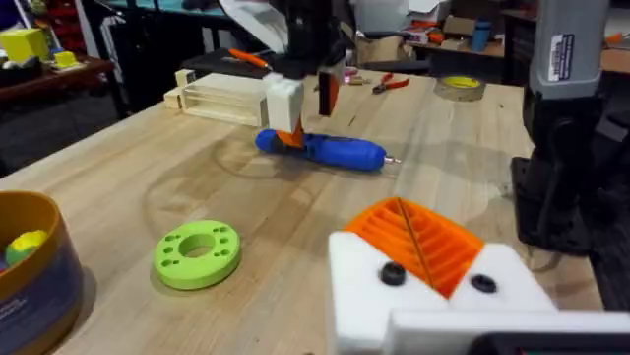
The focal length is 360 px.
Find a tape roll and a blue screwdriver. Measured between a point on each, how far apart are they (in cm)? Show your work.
Tape roll: at (458, 88), depth ≈ 76.5 cm
Blue screwdriver: at (350, 153), depth ≈ 51.5 cm
Difference in the image plane ≈ 30.1 cm
Depth difference = 76.5 − 51.5 = 25.0 cm
Distance = √(difference in the image plane² + depth difference²) = √(30.1² + 25.0²) = 39.1 cm
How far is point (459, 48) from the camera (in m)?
1.885
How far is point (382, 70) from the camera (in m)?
1.216
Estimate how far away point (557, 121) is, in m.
0.363
